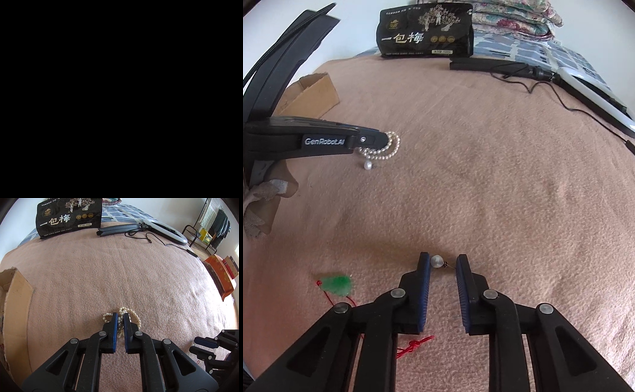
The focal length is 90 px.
At what distance from the camera does the pink blanket @ (134,272) appear? Answer: About 0.173 m
Length of the straight line joining point (108,219) and the pink blanket @ (134,272)? Answer: About 0.390 m
I'd like the distance from the camera to point (171,246). Answer: About 0.277 m
i need the depth for point (178,303) Answer: About 0.153 m
Of point (78,234) and point (127,289), which sits deeper in the scene? Answer: Point (78,234)
Estimate the real-world distance between point (178,303) and point (107,227). Answer: About 0.263 m
Need depth of point (107,227) from the camera. Answer: About 0.217 m
Which object has the greater depth, point (83,307) or point (108,219)? Answer: Point (108,219)
